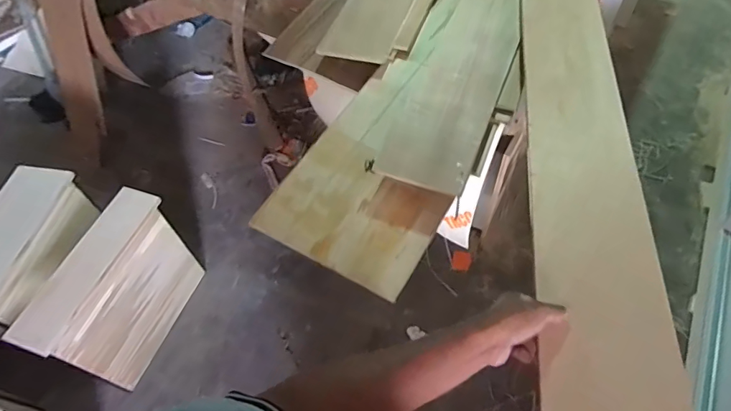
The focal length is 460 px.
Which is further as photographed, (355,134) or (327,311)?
(327,311)

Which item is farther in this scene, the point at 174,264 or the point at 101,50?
the point at 101,50

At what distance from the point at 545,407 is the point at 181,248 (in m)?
1.417

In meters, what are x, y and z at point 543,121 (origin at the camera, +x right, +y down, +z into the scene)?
(0.317, -0.149, 0.807)

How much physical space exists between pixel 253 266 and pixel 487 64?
1172 millimetres

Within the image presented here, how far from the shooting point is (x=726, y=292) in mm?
1508

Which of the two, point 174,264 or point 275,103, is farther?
point 275,103

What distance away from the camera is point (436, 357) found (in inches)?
19.37

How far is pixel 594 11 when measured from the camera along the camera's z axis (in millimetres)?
997

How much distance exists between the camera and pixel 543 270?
0.621m

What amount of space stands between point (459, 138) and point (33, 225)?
53.73 inches

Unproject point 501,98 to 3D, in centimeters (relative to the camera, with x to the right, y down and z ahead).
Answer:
(28.8, -22.4, 96.5)

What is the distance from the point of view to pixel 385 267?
0.815 m

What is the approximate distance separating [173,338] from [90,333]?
1.324 ft

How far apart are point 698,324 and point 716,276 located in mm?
190

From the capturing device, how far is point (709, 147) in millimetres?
1988

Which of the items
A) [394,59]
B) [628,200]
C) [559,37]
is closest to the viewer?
[628,200]

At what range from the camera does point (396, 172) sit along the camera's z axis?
886 mm

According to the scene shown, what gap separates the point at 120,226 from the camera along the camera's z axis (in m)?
1.413

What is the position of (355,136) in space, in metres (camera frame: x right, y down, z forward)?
(-0.019, -0.147, 0.998)

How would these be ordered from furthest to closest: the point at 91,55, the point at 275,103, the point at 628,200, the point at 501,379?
the point at 275,103 → the point at 91,55 → the point at 501,379 → the point at 628,200

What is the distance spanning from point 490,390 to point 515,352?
3.326 ft

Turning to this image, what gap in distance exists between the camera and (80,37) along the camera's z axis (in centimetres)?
203.1
